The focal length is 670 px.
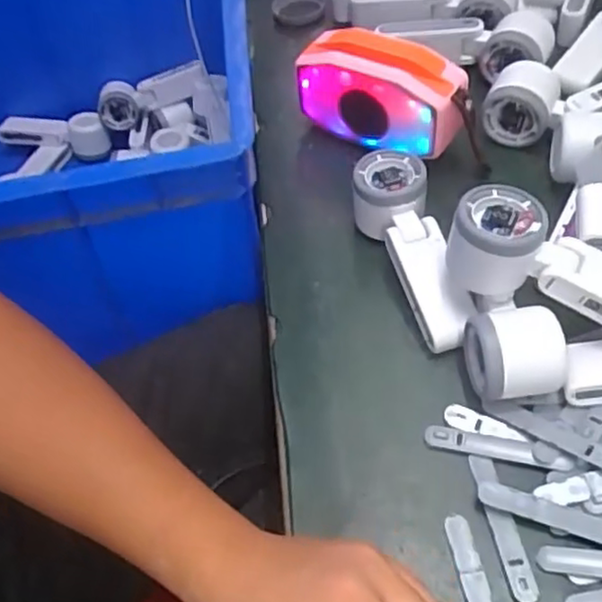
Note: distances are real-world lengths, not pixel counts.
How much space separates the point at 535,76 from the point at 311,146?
0.672ft

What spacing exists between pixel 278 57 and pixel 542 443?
0.453 meters

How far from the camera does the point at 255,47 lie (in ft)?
2.292

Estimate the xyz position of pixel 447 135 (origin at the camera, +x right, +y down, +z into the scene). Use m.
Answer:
(0.124, -0.140, 0.565)

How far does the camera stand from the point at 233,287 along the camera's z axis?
0.616 meters

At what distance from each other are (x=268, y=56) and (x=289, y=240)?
23.2 cm

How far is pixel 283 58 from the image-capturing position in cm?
67.4

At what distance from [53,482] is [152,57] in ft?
2.353

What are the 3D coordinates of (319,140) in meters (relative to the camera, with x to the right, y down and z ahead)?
(0.017, -0.150, 0.625)

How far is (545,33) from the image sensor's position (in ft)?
2.114

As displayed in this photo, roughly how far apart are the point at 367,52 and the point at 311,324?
0.752ft

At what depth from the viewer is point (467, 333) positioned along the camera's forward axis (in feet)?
1.510

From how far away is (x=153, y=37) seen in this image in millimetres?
905

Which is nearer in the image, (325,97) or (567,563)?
(567,563)

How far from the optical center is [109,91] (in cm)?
96.1

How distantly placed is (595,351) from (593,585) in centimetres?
14.9

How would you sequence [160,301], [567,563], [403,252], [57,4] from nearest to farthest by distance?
[567,563] < [403,252] < [160,301] < [57,4]

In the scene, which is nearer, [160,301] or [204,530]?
[204,530]

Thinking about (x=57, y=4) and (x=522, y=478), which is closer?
(x=522, y=478)

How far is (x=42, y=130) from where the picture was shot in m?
0.990

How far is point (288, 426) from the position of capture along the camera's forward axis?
468 mm

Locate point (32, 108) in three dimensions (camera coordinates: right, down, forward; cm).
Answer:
(-39.1, -28.1, 96.9)

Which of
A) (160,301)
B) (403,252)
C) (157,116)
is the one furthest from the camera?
(157,116)
